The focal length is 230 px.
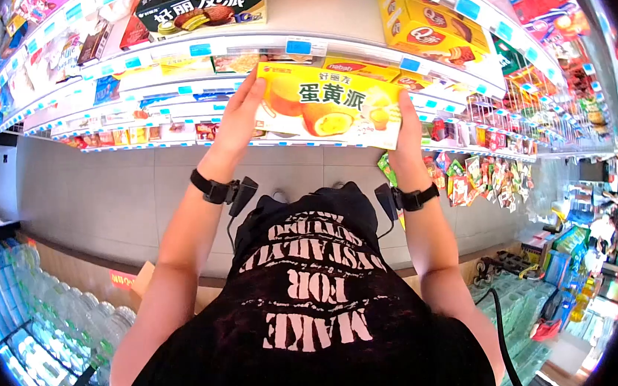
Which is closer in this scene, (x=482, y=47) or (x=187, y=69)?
(x=482, y=47)

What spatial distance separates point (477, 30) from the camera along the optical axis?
0.292 meters

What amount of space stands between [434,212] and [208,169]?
382 mm

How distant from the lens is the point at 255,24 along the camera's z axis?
0.337 metres

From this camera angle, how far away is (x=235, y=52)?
45.7cm

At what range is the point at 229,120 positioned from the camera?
310mm

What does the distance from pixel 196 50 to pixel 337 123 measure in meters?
0.323

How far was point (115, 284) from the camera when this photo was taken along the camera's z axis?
1.204 metres

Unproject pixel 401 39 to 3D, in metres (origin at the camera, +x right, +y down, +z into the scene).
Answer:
(0.183, -0.292, 0.338)

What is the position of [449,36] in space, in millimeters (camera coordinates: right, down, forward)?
(272, -289, 291)

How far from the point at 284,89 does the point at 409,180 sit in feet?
0.833

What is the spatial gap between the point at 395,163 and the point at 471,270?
2155mm

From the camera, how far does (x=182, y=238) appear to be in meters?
0.321

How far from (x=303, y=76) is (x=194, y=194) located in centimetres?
24.9

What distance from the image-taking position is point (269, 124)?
12.98 inches

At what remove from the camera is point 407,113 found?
1.017 feet

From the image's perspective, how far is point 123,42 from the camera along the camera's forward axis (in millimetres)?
286

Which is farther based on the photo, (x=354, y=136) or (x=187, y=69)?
(x=187, y=69)

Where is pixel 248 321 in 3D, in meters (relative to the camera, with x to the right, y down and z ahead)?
(-0.065, 0.144, 0.217)

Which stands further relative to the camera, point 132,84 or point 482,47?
point 132,84

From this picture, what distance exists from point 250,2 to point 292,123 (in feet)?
0.763
